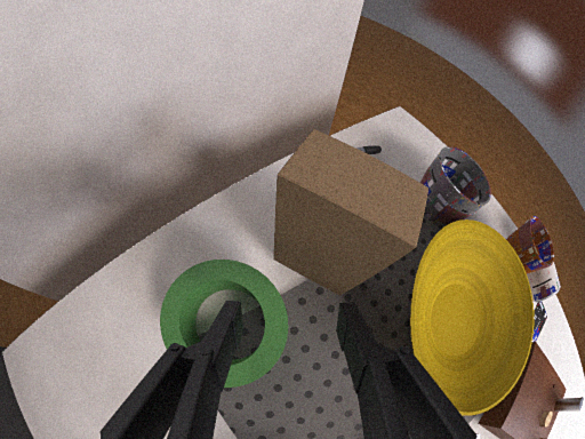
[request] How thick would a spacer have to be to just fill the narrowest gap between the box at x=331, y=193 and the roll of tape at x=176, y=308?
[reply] 1.1 in.
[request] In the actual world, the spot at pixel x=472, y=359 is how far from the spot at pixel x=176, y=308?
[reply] 13.6 in.
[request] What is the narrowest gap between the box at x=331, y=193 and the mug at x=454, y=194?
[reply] 5.1 in.
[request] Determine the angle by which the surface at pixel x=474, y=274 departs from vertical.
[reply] 54 degrees.
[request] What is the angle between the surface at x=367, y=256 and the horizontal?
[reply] 90 degrees.
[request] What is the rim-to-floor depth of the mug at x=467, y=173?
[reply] 2.8 in.
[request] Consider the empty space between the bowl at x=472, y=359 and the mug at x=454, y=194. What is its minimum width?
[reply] 0.6 in.
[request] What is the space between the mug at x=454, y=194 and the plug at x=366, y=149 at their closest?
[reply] 3.2 in.
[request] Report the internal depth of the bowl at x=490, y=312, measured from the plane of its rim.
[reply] 2.3 in.
